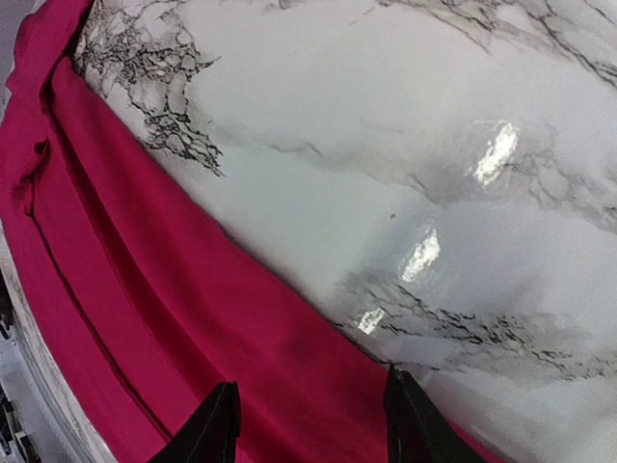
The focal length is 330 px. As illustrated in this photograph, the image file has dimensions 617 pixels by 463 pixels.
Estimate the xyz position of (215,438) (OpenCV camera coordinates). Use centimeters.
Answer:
(-2.3, 5.5, 7.4)

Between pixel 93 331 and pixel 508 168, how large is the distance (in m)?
0.27

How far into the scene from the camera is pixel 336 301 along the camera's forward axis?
12.3 cm

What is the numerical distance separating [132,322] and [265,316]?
107 mm

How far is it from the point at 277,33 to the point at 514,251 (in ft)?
0.42

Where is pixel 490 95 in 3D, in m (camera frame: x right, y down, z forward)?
(0.063, -0.045, 0.093)

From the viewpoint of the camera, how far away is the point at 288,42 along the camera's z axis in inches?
4.95

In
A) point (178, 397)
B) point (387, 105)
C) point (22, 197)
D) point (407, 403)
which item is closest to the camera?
point (407, 403)

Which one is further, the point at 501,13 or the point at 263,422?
the point at 263,422

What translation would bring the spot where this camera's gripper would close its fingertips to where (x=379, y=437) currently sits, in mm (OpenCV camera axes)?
(30, 31, 18)

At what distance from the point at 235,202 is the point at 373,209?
6.0 cm

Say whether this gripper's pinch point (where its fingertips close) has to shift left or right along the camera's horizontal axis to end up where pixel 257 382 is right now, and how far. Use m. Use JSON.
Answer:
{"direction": "left", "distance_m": 0.019}

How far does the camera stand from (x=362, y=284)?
11.8 centimetres

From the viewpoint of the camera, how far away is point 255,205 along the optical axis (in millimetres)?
137

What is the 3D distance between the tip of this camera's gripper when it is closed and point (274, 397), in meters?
0.04

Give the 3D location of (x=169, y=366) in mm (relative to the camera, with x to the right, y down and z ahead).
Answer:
(-75, 78, 169)

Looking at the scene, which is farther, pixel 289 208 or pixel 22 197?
pixel 22 197

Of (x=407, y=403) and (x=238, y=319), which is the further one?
(x=238, y=319)

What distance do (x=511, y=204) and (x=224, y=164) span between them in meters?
0.12

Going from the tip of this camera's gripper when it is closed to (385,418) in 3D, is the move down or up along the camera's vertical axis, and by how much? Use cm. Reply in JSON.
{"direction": "down", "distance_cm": 2.1}

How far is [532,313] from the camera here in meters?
0.09

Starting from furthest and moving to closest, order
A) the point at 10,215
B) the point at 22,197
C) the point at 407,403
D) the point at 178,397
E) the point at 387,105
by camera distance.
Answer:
the point at 10,215, the point at 22,197, the point at 178,397, the point at 387,105, the point at 407,403

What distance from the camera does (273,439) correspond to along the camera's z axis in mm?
128

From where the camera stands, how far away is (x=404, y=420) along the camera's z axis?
8.1 cm

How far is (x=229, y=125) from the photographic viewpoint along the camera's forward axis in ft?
0.46

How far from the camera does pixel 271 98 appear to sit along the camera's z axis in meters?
0.13

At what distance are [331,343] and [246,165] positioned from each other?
80 mm
